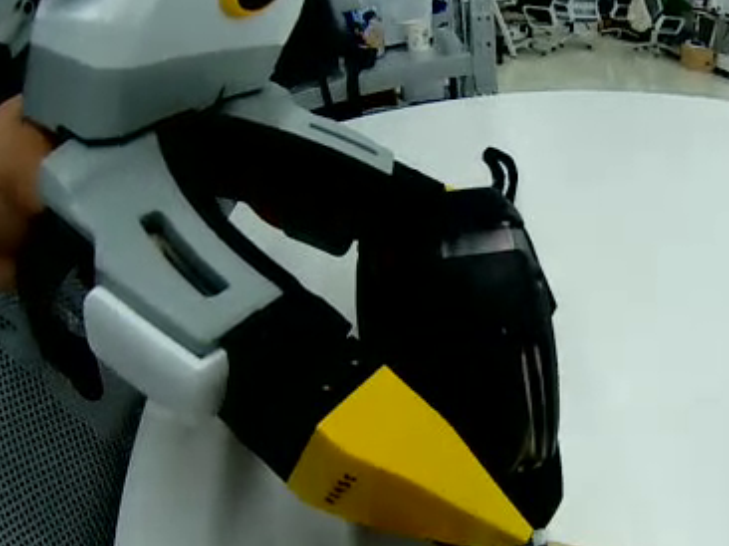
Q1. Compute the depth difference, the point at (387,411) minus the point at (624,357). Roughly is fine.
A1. -69 millimetres

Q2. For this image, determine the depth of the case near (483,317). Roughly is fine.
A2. 79 millimetres

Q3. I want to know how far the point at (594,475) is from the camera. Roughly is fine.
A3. 112 millimetres

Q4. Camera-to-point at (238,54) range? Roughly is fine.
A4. 113 millimetres

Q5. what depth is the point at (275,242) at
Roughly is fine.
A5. 286 millimetres

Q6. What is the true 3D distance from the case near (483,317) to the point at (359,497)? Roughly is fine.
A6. 42 millimetres

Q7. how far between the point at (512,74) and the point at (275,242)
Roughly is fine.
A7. 3408 millimetres

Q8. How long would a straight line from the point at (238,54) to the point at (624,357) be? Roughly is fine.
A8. 178 millimetres

